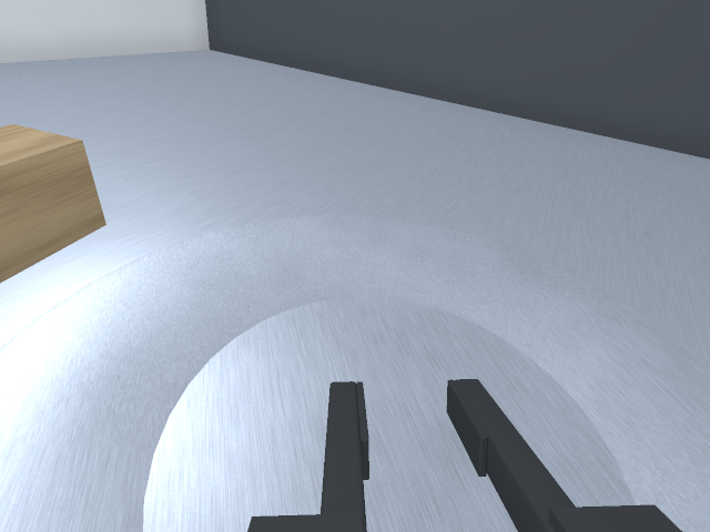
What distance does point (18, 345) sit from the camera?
117 mm

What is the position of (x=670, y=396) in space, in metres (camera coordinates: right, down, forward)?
(0.108, 0.045, 0.135)

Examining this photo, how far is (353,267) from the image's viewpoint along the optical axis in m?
0.18

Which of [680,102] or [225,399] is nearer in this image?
[225,399]

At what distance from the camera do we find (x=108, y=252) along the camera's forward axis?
188 millimetres

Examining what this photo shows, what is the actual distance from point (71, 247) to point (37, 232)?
0.056 feet

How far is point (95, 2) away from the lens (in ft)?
1.74

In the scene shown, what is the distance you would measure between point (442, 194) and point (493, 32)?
339 millimetres

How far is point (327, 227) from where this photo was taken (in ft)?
0.65

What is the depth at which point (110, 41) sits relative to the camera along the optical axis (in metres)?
0.56

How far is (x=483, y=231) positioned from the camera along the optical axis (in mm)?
248

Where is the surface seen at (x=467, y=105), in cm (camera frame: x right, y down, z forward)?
(15.7, -22.4, 55.2)

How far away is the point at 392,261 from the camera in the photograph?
189 mm

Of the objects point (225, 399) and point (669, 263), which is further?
point (669, 263)

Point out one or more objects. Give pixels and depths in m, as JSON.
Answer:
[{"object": "plate", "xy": [303, 307], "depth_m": 0.165}]

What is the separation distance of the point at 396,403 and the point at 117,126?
33.4 centimetres

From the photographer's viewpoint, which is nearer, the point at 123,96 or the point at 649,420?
the point at 649,420

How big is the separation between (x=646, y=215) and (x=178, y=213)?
327mm
